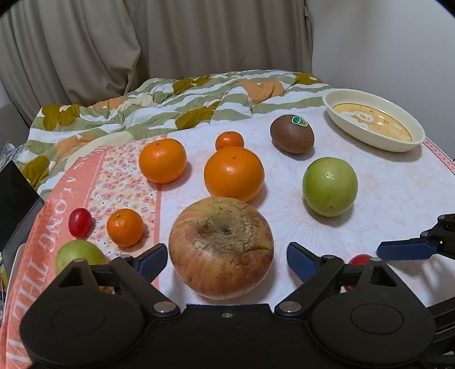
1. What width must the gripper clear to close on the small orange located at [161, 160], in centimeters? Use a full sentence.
The real width of the small orange located at [161, 160] is roughly 5.6 cm.
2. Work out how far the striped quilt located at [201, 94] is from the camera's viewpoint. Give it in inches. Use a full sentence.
From where the picture was taken, the striped quilt located at [201, 94] is about 35.8 in away.
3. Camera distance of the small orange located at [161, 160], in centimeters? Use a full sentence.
The small orange located at [161, 160] is at a depth of 22.0 cm.
